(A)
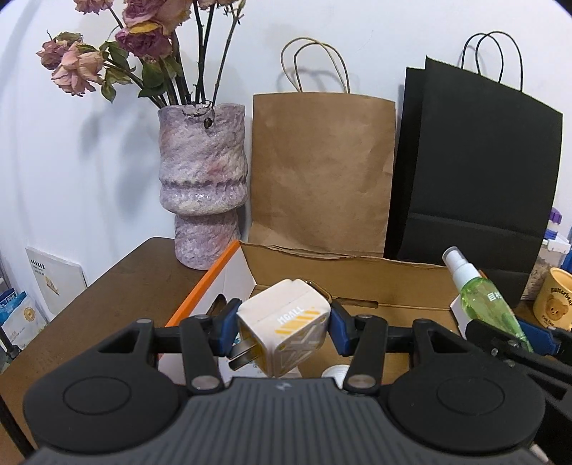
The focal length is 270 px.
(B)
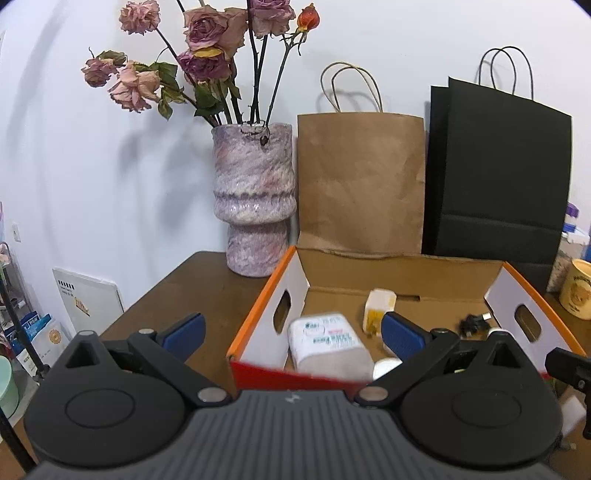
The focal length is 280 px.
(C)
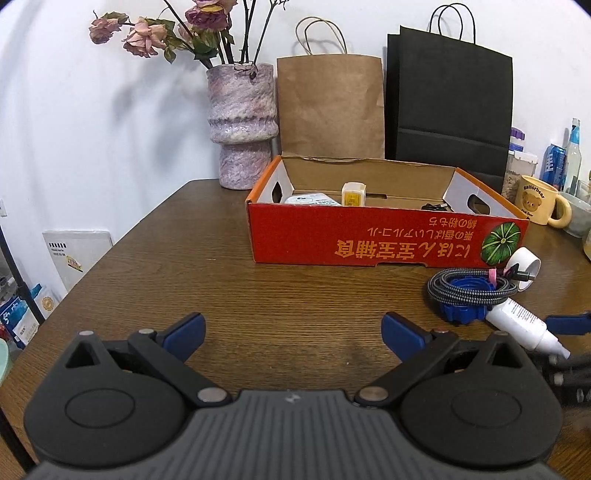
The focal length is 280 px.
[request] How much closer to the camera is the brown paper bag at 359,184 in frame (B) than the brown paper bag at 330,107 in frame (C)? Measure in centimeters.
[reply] 6.3cm
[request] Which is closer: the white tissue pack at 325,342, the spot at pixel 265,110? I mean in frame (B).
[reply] the white tissue pack at 325,342
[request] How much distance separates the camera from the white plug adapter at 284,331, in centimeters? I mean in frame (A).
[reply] 11.6cm
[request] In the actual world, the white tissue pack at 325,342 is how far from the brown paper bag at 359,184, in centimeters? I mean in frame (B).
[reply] 25.7cm
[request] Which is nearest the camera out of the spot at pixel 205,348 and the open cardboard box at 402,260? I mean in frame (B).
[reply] the spot at pixel 205,348
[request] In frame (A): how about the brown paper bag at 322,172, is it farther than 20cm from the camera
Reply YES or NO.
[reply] YES
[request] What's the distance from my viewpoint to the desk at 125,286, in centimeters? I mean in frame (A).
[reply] 33.5cm
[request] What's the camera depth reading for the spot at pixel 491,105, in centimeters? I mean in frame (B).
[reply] 27.8cm
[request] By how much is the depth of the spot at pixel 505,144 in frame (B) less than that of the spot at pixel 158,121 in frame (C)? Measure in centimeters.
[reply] 26.8cm
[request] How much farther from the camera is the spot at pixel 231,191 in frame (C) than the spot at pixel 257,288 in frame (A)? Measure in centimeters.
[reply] 15.8cm
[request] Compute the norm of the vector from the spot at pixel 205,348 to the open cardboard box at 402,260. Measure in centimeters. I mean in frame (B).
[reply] 27.7cm
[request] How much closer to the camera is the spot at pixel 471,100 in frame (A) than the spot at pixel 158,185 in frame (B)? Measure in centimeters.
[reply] 31.6cm
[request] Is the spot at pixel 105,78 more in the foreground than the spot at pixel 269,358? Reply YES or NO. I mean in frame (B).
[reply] NO
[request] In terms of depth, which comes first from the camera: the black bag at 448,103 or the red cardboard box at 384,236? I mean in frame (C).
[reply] the red cardboard box
